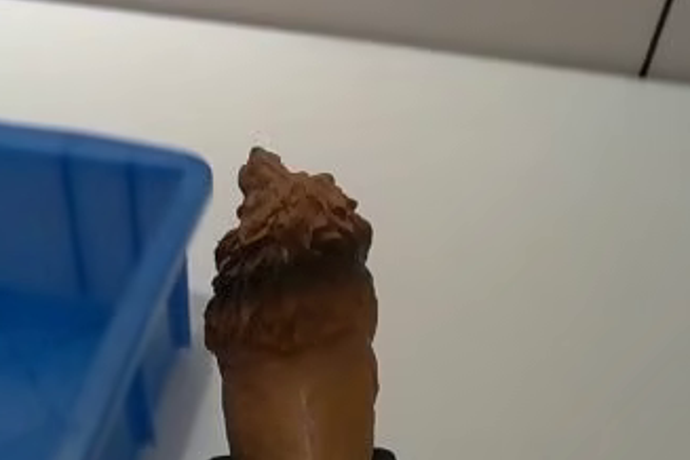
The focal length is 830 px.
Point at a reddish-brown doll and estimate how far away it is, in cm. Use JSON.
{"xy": [292, 395], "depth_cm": 15.2}
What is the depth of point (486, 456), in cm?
29.2
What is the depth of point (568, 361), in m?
0.327
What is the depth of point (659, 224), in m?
0.392
